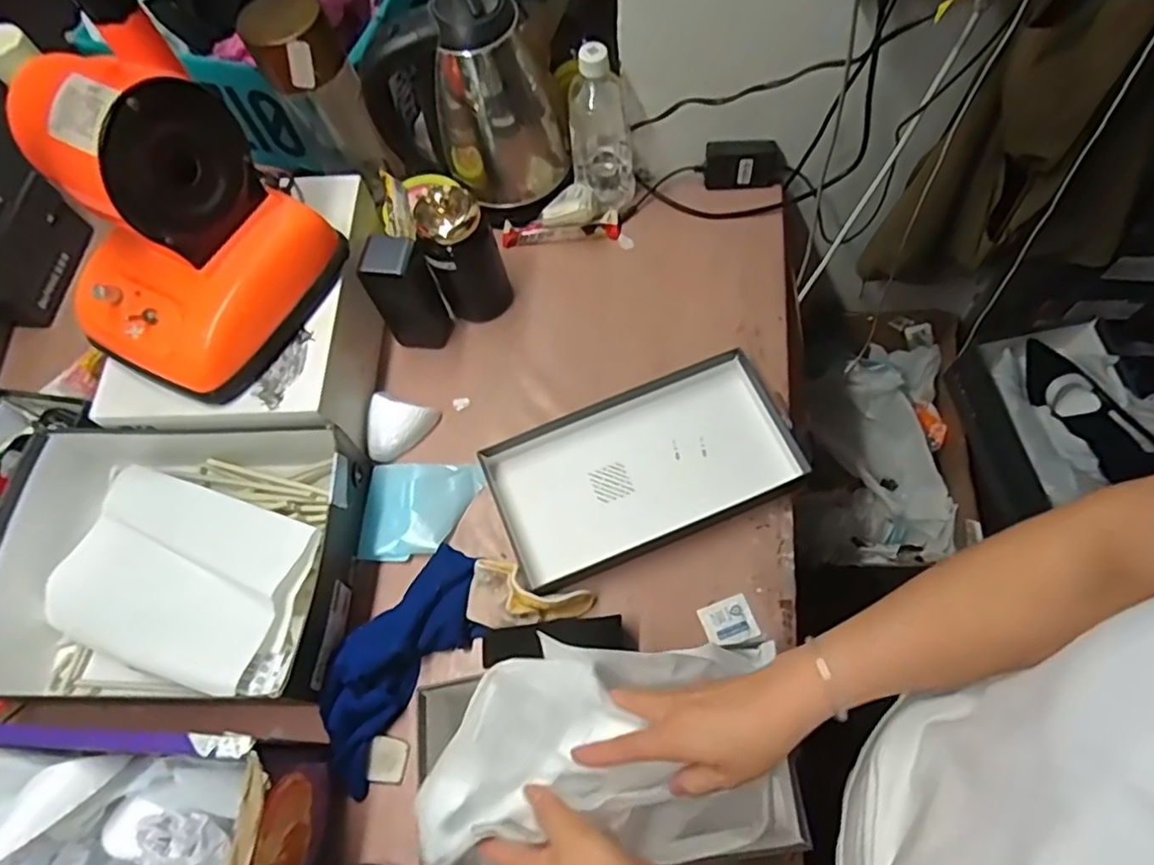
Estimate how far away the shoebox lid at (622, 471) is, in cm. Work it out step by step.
Opposite edges: (502, 526), (777, 408)
Physical size ~ 31.4 cm
Apparent size = sqrt((777 - 502)**2 + (526 - 408)**2) = 299 px
Focal length ~ 640 px
Depth = focal length * physical size / apparent size = 640 * 31.4 / 299 = 67.2 cm
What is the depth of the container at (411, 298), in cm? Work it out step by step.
Opposite edges: (375, 234), (433, 348)
Physical size ~ 13.9 cm
Apparent size = sqrt((433 - 375)**2 + (348 - 234)**2) = 128 px
Depth = focal length * physical size / apparent size = 640 * 13.9 / 128 = 69.5 cm
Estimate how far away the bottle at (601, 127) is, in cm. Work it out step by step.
Opposite edges: (589, 41), (608, 209)
Physical size ~ 19.4 cm
Apparent size = sqrt((608 - 589)**2 + (209 - 41)**2) = 169 px
Depth = focal length * physical size / apparent size = 640 * 19.4 / 169 = 73.5 cm
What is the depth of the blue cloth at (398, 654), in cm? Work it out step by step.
Opposite edges: (475, 560), (332, 761)
Physical size ~ 23.5 cm
Apparent size = sqrt((475 - 332)**2 + (761 - 560)**2) = 247 px
Depth = focal length * physical size / apparent size = 640 * 23.5 / 247 = 60.9 cm
